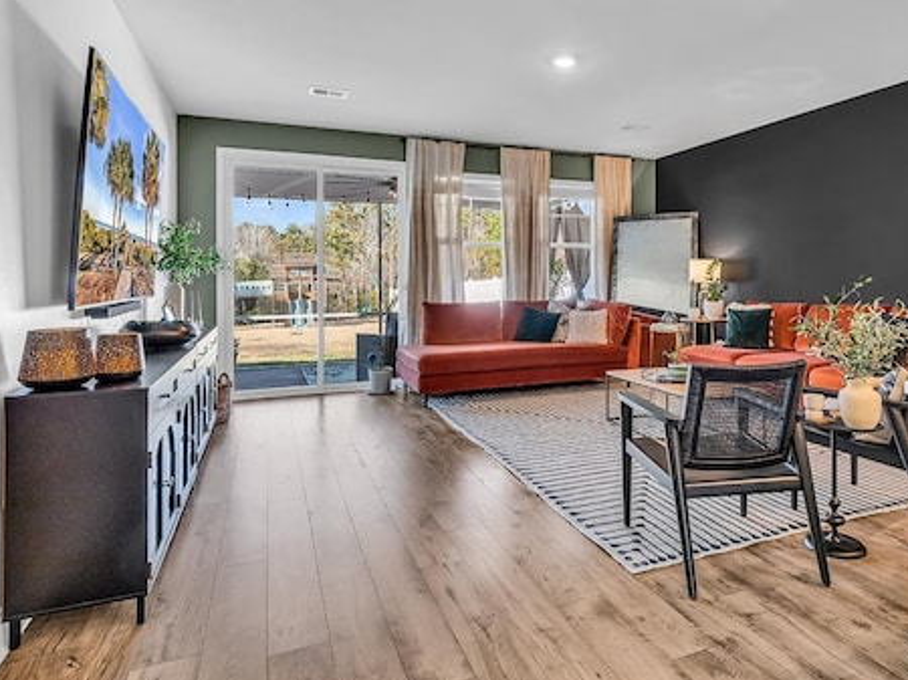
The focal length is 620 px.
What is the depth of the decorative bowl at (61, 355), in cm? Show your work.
Edge pixels: (19, 361), (95, 362)
True size: about 24.7 cm
Size in the image = sqrt((95 - 19)^2 + (362 - 361)^2) = 76 px
Distance from the camera = focal length * true size / size in the image = 620 * 24.7 / 76 = 201.5 cm
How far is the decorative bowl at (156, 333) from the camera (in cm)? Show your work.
Edge pixels: (124, 330), (198, 328)
True size: about 39.0 cm
Size in the image = sqrt((198 - 124)^2 + (330 - 328)^2) = 74 px
Distance from the camera = focal length * true size / size in the image = 620 * 39.0 / 74 = 326.8 cm
